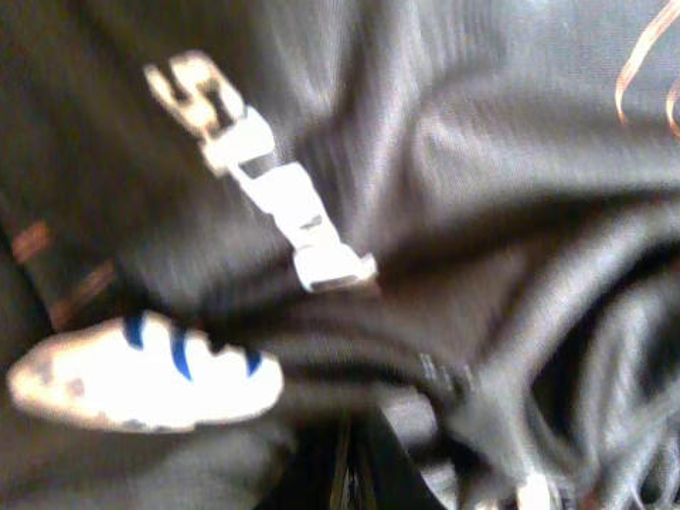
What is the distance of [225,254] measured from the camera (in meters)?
0.07

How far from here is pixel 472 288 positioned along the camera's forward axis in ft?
0.20

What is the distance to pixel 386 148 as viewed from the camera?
2.58 inches

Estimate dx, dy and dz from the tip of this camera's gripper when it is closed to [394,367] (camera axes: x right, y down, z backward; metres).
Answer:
(0.005, -0.019, 0.033)

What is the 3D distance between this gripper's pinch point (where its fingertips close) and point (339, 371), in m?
0.04

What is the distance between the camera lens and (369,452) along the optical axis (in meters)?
0.07

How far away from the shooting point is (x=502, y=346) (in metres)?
0.06

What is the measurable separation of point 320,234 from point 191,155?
0.02 meters

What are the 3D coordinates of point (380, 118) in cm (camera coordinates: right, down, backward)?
(0.6, -1.9, -6.4)

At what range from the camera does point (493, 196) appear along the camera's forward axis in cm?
7.3

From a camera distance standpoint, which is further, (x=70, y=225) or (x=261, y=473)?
(x=261, y=473)

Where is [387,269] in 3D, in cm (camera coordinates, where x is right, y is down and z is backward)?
(0.7, 0.2, -7.1)

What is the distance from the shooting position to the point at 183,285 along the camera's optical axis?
0.07m

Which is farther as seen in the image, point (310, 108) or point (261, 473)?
point (261, 473)

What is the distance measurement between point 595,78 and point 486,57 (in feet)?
0.08

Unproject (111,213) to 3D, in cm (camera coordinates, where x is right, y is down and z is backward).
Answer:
(-3.1, -0.6, -6.4)

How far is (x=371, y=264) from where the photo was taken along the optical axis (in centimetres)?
7.1

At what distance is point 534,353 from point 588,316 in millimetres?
13

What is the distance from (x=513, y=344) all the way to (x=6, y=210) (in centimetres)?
7.0

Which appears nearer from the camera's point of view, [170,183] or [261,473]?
[170,183]

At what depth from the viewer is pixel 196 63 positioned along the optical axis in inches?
2.30

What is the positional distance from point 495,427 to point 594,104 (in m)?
0.06

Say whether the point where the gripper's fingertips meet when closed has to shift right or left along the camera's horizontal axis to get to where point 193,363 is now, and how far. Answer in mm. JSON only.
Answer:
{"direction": "left", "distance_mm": 20}
